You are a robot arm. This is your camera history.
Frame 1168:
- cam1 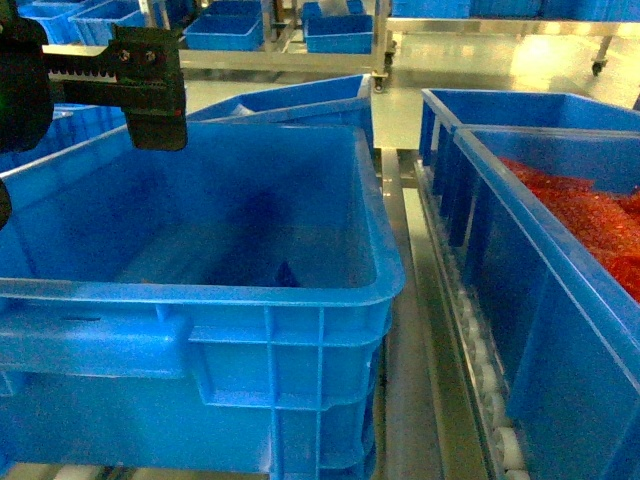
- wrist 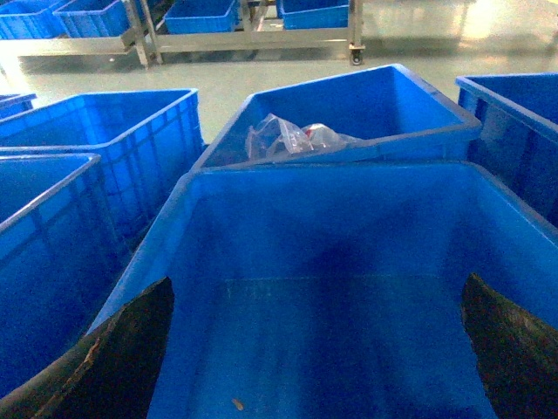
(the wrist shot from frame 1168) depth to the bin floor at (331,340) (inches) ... 15.7
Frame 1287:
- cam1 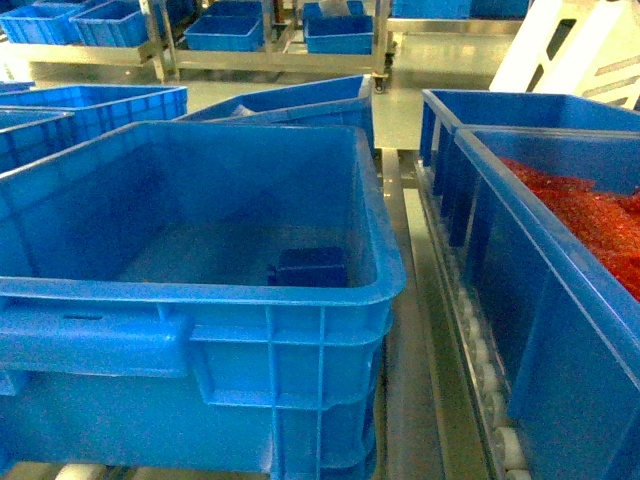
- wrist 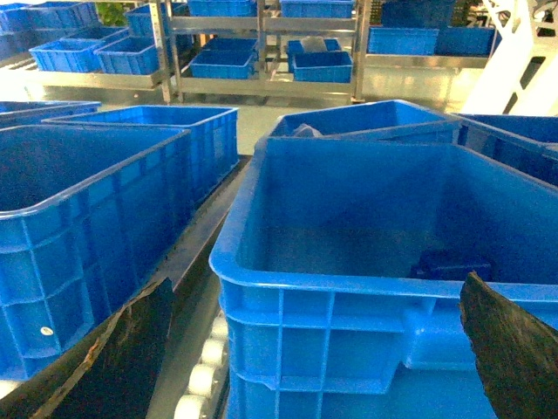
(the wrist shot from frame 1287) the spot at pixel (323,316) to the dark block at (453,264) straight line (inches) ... 12.4
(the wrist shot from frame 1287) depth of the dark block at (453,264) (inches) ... 17.5
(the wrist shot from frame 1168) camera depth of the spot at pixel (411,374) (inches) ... 13.9
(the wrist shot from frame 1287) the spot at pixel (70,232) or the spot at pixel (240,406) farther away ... spot at pixel (70,232)
